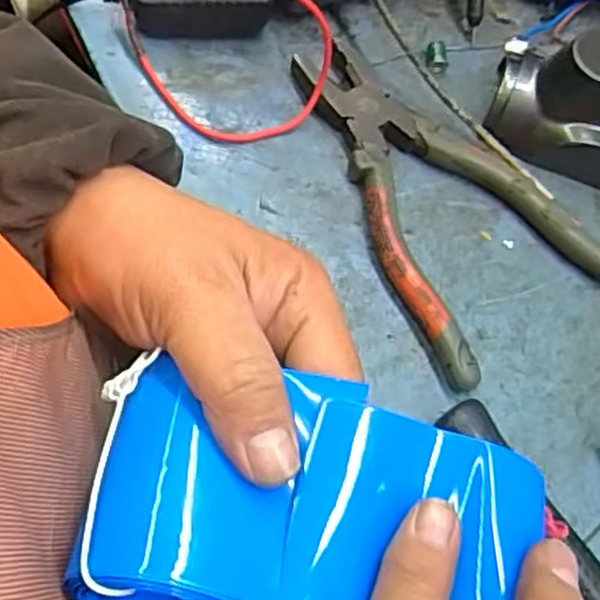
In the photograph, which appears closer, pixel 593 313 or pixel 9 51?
pixel 9 51

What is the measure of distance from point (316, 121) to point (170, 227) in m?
0.168

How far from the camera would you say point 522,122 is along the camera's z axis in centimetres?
38.6

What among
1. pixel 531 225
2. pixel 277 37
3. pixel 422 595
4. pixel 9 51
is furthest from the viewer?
pixel 277 37

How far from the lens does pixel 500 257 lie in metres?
0.371

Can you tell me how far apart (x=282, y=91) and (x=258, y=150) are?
0.041m

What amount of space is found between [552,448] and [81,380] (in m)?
0.206

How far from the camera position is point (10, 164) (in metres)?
0.242

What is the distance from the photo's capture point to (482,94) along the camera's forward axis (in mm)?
419

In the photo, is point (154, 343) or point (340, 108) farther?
point (340, 108)

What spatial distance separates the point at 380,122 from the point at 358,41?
0.070 meters

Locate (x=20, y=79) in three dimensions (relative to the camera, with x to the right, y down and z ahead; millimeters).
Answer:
(-98, -78, 260)

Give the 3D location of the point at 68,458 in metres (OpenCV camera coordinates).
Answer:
(-0.072, 0.049, 0.232)

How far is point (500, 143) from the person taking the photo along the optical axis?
15.41 inches

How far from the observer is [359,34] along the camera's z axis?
1.388ft

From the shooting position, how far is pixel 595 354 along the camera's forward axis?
35.4 centimetres

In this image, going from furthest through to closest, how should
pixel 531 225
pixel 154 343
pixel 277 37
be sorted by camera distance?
pixel 277 37
pixel 531 225
pixel 154 343

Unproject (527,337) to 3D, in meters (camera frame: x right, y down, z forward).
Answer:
(0.107, 0.017, 0.354)

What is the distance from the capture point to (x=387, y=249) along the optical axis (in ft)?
1.139

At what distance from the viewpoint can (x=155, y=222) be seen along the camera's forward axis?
245mm

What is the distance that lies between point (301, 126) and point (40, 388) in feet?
0.711

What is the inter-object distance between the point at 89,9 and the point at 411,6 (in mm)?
184
